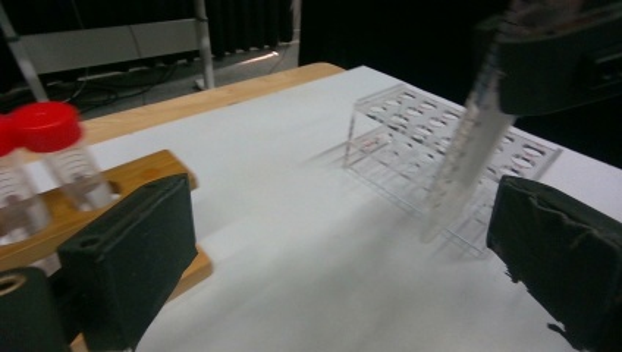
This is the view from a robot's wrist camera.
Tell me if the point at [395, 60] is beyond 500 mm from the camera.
Yep.
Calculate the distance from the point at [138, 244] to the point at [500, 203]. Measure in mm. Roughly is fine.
86
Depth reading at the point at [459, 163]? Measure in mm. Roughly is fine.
127
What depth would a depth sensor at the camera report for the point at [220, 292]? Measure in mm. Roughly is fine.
212
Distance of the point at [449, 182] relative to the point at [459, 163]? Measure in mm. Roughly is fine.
11
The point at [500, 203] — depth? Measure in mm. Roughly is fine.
82
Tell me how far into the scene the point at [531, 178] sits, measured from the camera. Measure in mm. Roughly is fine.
227
